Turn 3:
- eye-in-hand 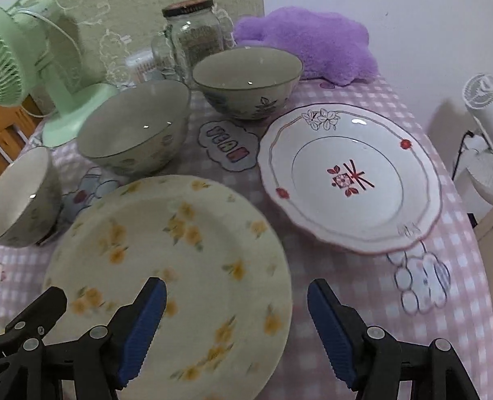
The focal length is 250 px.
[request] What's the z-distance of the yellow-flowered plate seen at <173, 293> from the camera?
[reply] About 0.175 m.
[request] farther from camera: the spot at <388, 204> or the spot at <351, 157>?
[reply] The spot at <351, 157>.
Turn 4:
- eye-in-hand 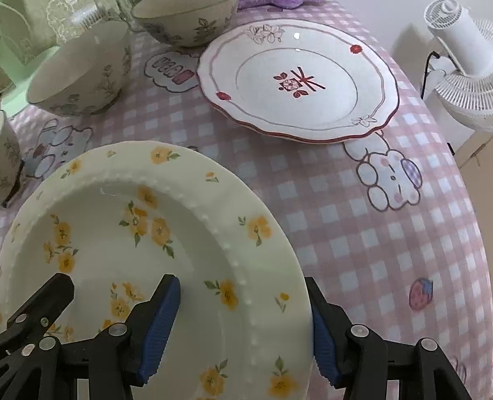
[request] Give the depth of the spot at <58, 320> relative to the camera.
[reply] About 0.112 m.
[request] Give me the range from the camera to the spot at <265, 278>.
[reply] About 0.095 m.
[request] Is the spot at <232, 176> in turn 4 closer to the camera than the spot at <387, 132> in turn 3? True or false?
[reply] True.
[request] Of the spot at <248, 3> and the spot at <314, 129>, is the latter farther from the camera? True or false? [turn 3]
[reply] False.
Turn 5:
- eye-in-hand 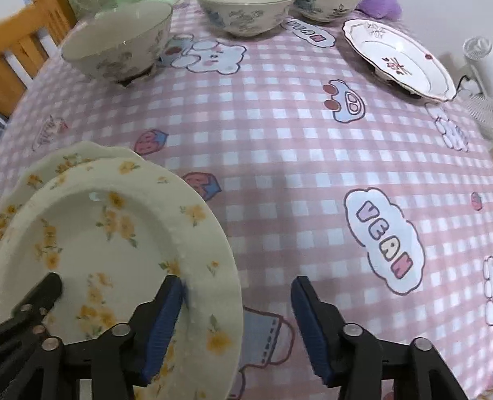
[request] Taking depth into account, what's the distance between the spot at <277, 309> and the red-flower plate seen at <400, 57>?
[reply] About 0.379 m.
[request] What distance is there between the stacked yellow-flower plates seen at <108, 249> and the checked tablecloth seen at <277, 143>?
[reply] About 0.154 m.
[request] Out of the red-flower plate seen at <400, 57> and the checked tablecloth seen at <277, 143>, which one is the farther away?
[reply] The red-flower plate.
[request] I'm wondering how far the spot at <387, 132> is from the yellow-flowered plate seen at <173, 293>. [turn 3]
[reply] About 0.260 m.
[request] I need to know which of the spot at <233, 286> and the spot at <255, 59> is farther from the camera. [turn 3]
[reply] The spot at <255, 59>.
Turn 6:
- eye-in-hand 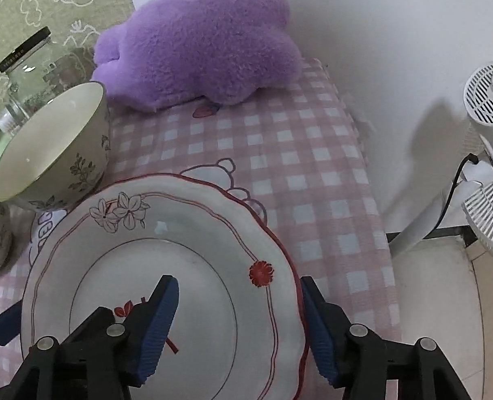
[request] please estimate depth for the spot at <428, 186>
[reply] About 0.509 m.
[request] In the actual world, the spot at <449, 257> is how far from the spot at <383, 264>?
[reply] About 1.027 m.
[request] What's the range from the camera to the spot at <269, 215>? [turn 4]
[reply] About 0.104 m.
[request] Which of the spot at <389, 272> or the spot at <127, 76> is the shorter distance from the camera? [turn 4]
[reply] The spot at <389, 272>.
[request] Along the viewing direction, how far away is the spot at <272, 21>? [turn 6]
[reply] About 0.186 m.
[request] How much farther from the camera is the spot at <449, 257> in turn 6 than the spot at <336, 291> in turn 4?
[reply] 0.629 m.
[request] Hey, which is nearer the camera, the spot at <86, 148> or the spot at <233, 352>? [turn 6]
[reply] The spot at <233, 352>.
